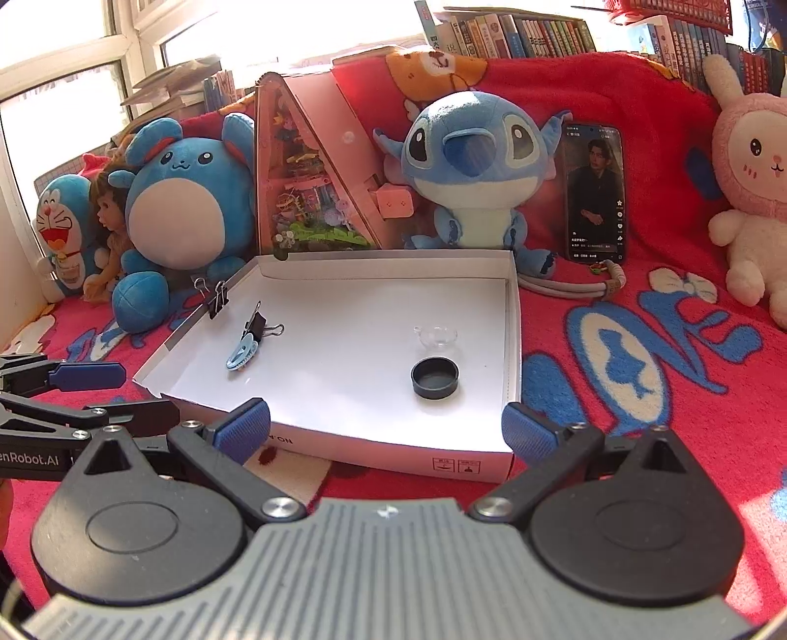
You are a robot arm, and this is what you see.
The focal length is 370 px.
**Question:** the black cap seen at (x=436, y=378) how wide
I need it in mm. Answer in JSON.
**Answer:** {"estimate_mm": 34}

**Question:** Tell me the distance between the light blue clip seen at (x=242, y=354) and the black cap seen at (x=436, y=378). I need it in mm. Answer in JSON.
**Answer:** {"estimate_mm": 167}

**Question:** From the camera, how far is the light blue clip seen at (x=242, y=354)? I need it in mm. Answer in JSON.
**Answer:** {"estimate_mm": 302}

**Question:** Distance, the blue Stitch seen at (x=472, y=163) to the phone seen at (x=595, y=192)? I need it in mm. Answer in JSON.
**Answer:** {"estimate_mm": 166}

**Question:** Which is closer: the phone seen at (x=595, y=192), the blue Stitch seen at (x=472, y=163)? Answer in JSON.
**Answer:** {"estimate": "blue Stitch"}

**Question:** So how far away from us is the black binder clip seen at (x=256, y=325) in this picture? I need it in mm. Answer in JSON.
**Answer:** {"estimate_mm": 333}

